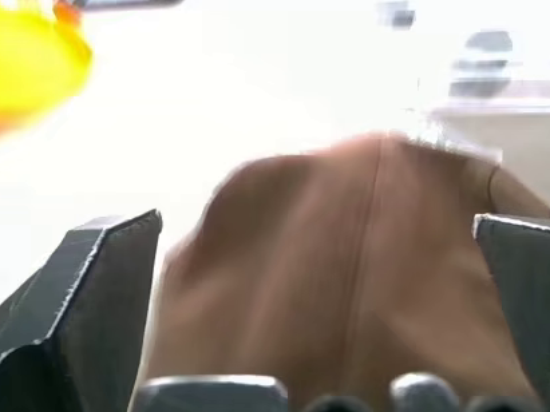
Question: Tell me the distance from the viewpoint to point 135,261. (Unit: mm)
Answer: around 87mm

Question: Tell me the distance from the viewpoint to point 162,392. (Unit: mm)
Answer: around 52mm

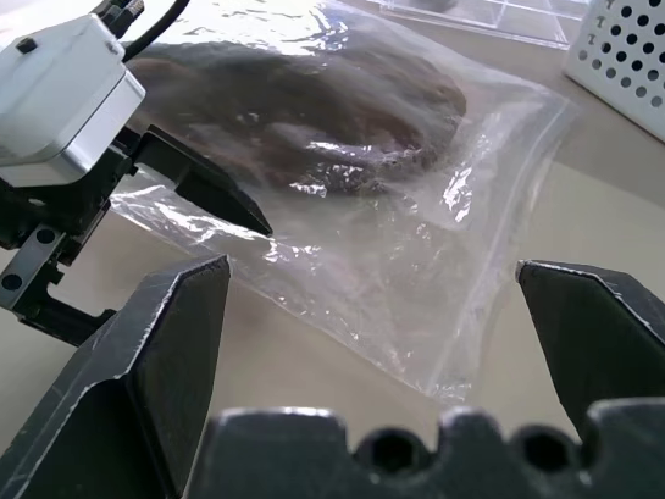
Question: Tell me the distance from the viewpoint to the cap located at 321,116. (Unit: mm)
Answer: around 296mm

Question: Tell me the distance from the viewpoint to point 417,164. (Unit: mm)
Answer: around 285mm

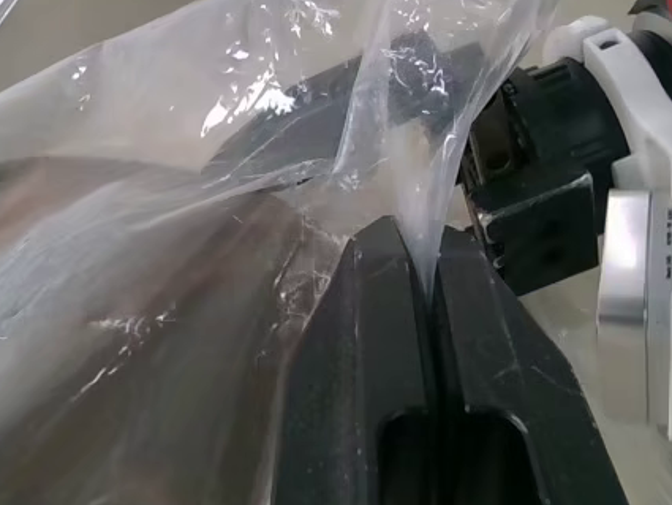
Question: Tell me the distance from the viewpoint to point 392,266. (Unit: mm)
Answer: around 79mm

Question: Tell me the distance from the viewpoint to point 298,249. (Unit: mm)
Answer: around 124mm

